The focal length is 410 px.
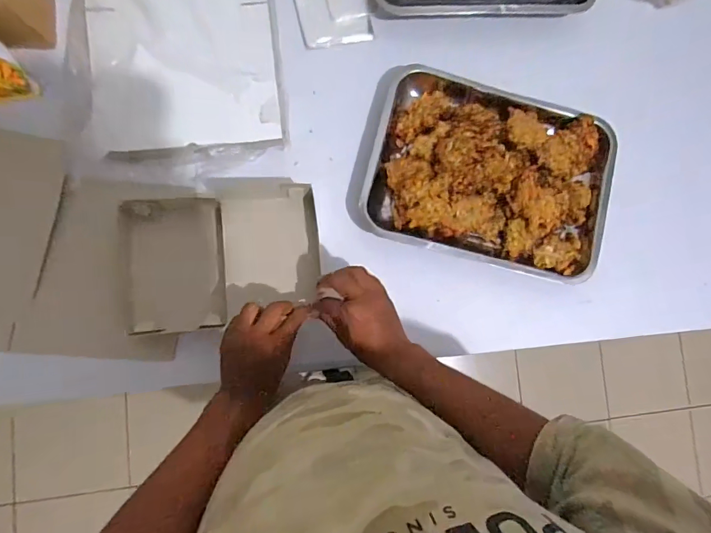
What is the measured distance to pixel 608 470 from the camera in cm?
30.9

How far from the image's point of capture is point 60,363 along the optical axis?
1.901 ft

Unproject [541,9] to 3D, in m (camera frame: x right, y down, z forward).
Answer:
(0.290, -0.399, 0.610)

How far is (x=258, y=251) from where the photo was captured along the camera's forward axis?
1.839 ft

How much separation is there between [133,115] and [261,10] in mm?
225

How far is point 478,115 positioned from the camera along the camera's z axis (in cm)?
56.2

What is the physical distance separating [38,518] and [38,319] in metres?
1.018

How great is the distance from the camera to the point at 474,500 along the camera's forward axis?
0.226m

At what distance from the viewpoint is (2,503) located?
4.099 ft

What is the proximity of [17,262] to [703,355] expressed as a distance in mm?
1657

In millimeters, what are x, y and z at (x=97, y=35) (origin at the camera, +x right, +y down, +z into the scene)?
(-334, -302, 575)

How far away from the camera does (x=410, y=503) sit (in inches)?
8.97

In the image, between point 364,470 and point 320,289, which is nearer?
point 364,470

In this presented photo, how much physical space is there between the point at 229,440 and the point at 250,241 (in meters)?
0.249

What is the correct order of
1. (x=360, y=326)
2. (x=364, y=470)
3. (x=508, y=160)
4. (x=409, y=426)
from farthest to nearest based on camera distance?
1. (x=508, y=160)
2. (x=360, y=326)
3. (x=409, y=426)
4. (x=364, y=470)

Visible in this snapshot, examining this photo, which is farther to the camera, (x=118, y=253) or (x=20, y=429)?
(x=20, y=429)

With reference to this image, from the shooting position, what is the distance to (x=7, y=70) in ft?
1.880

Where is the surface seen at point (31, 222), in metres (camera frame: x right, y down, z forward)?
(-0.415, -0.057, 0.577)

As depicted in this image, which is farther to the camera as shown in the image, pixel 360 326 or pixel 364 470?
pixel 360 326

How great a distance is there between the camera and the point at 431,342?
60.7 cm

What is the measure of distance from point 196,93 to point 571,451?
60.8 centimetres

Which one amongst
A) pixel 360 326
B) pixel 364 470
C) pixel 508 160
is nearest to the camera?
pixel 364 470

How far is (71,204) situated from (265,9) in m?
0.368
